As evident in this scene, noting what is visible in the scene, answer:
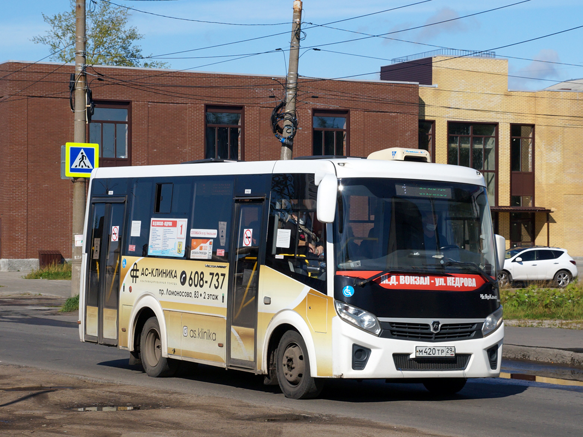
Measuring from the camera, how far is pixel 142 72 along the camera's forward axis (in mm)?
41841

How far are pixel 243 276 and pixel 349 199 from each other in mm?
1748

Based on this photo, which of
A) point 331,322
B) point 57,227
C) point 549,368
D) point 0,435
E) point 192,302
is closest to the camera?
point 0,435

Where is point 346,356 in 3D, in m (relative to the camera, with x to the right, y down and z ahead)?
(0.56, 1.41, 8.73)

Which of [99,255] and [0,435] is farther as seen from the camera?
[99,255]

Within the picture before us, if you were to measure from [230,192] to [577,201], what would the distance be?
45477mm

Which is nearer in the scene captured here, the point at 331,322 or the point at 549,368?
the point at 331,322

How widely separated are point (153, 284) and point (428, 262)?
4033mm

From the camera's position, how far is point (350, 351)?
874cm

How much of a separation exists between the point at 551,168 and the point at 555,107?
3.69 metres

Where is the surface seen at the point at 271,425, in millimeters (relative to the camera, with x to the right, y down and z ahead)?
(-180, 1898, 7826)

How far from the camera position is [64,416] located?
8260 millimetres

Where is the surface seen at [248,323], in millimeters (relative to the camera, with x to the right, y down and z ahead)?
(-502, 1224, 9957)

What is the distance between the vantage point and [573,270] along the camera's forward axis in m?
30.8

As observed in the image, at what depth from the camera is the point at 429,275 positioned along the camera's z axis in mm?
9098

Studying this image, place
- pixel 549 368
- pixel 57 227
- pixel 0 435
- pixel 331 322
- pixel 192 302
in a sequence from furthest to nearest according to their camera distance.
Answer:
pixel 57 227
pixel 549 368
pixel 192 302
pixel 331 322
pixel 0 435

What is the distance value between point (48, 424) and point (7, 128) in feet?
114

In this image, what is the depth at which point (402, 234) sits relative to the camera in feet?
30.1

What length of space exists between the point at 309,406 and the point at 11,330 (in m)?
10.5

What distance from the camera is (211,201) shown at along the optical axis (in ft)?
35.4

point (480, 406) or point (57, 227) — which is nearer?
point (480, 406)

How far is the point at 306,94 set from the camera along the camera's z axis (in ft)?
146

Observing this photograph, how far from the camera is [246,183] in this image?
10.4 meters
